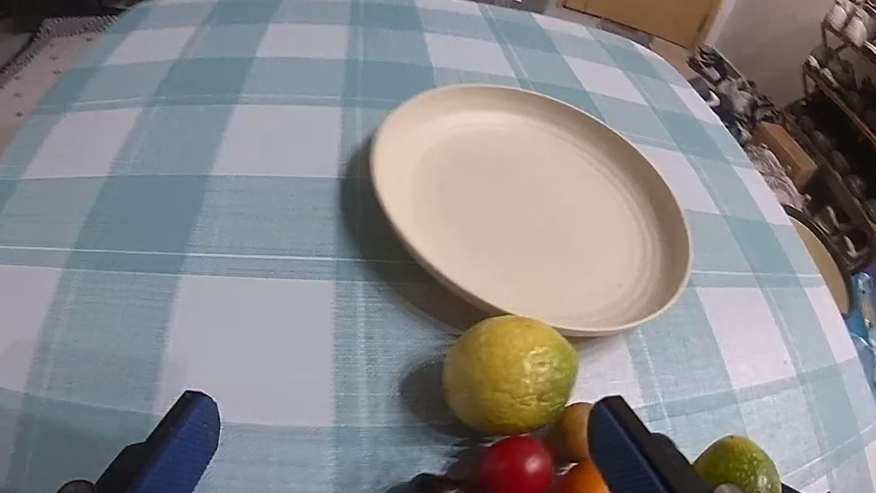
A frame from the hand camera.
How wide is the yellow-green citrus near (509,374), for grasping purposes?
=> 0.060 m
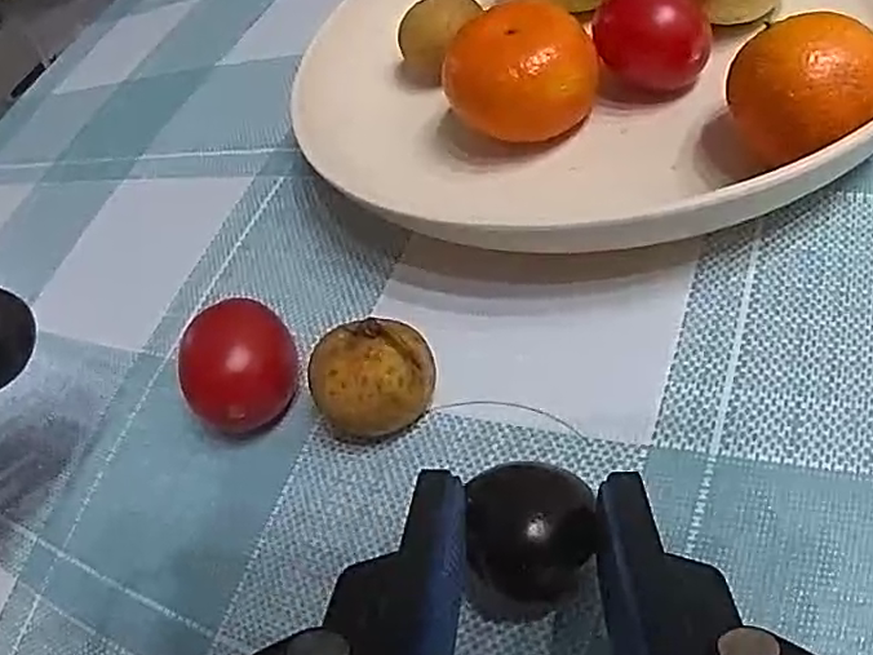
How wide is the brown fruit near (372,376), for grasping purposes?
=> 0.028 m
